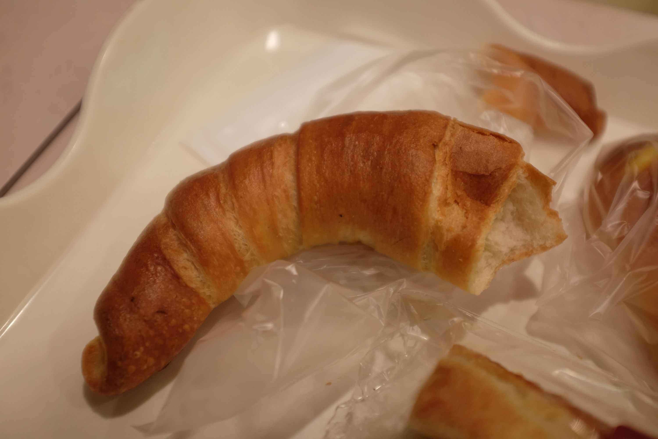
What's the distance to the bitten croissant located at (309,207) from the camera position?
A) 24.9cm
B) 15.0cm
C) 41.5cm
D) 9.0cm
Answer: B
